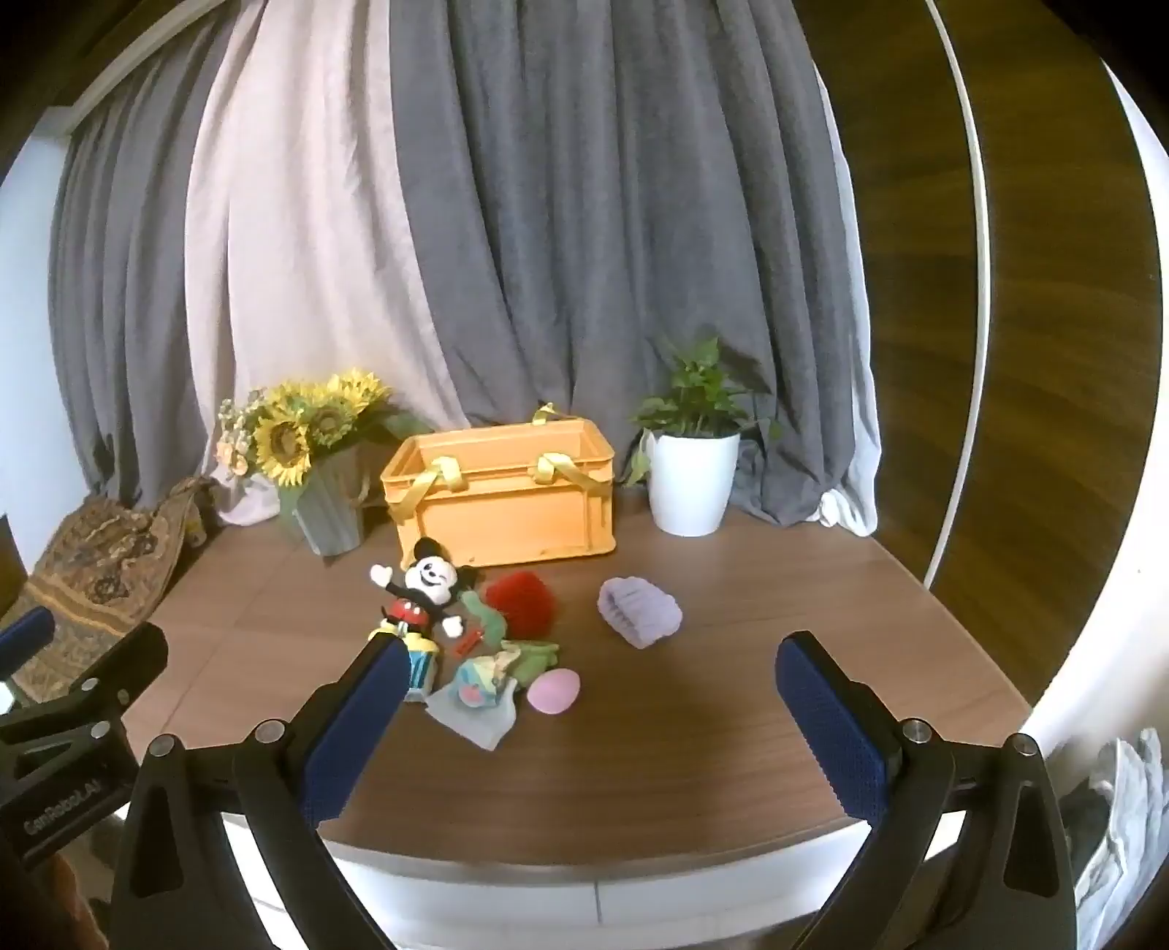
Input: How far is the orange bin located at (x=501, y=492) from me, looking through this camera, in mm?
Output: 535mm
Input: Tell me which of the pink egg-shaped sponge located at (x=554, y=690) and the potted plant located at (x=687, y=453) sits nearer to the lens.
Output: the pink egg-shaped sponge
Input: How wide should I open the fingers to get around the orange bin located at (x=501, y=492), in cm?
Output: 27.4cm
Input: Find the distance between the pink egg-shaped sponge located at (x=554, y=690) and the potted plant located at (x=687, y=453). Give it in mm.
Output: 343mm
